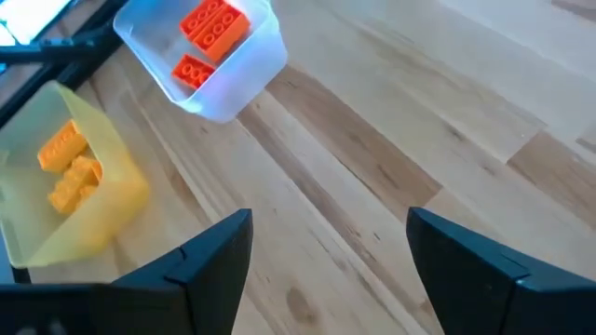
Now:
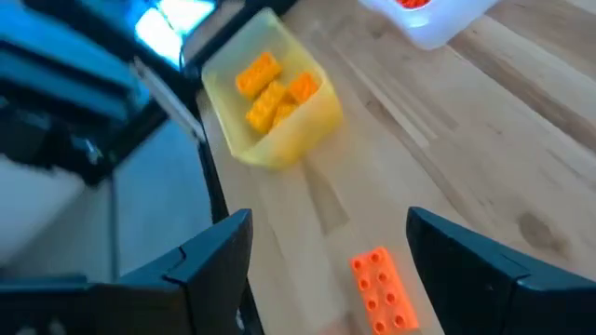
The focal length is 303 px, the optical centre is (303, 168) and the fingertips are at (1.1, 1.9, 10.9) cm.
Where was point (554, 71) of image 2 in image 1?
[312, 150]
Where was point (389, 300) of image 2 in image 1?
out of view
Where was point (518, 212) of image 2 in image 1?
[286, 288]
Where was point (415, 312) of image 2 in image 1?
out of view
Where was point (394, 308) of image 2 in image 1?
out of view
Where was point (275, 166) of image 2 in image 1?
[81, 255]
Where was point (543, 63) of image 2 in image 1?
[305, 142]
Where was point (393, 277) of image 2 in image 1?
out of view
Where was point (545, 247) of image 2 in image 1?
[303, 320]
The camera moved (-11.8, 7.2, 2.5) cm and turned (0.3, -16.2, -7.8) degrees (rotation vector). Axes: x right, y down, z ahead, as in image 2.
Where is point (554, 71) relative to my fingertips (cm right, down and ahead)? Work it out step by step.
Same point in image 1: (312, 150)
Lens distortion: small
With the camera's turn undone = (312, 150) rotated by (-0.3, 16.2, 7.8) degrees = (403, 158)
Shift in x = 403 − 554 = -151 px
Pixels from centre = 403 − 303 = 100 px
Depth = (focal length × move right − pixels from centre × move ahead) / shift = (303 × (-11.8) − 100 × 2.5) / (-151) = (-3575.4 − 250) / (-151) = -3825.4 / (-151) = 25.3 cm
Right of the camera ≈ 21.3 cm
Down from the camera ≈ -8.3 cm
From the fingertips = (right, down, depth) − fingertips = (21.3, -8.3, 25.3) − (1.1, 1.9, 10.9) = (20.2, -10.2, 14.4) cm
Would closing now pinch that exact spot? no
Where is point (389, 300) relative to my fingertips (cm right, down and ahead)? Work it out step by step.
Same point in image 1: out of view, so can't triangulate
Estimated depth ≈ 22.9 cm
Right of the camera = (x − centre x) × depth / focal length = (389 − 303) × 22.9 / 303 = 6.5 cm
Down from the camera = (y − centre y) × depth / focal length = (300 − 168) × 22.9 / 303 = 10.0 cm
From the fingertips = (right, down, depth) − fingertips = (6.5, 10.0, 22.9) − (1.1, 1.9, 10.9) = (5.4, 8.1, 12.0) cm
Would closing now pinch that exact spot? no
